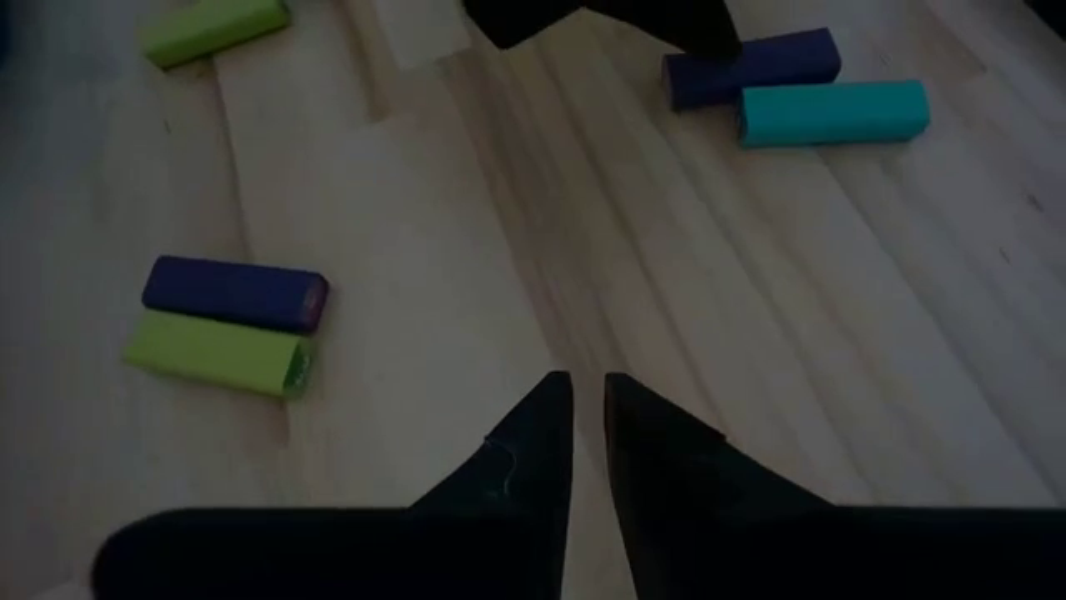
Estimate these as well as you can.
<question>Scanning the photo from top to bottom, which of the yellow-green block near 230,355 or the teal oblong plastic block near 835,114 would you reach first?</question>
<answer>The teal oblong plastic block.</answer>
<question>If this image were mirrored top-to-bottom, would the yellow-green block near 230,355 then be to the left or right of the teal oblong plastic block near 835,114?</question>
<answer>Left.</answer>
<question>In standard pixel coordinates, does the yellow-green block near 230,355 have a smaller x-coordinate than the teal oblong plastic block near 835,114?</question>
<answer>Yes.</answer>
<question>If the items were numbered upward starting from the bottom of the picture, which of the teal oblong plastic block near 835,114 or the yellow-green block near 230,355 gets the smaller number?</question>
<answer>The yellow-green block.</answer>
